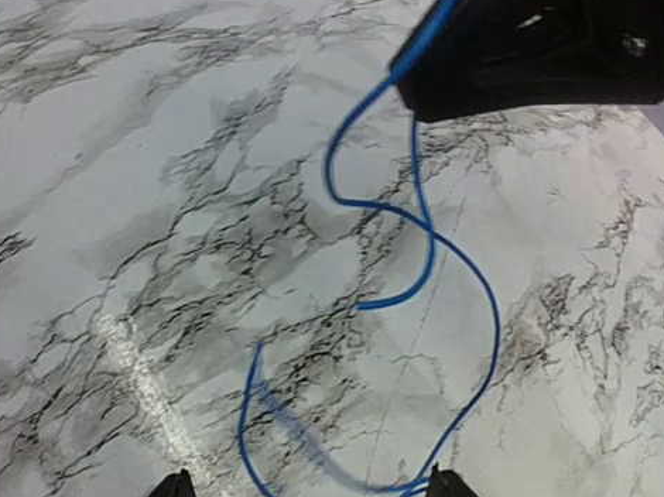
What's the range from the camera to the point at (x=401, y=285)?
It's about 24 centimeters away.
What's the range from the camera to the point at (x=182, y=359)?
It's about 19 centimeters away.
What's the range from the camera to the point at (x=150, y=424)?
It's about 17 centimeters away.
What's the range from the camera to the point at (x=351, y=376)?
It's about 21 centimeters away.
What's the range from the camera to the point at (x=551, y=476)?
It's about 20 centimeters away.
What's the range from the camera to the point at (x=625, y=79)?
It's about 11 centimeters away.
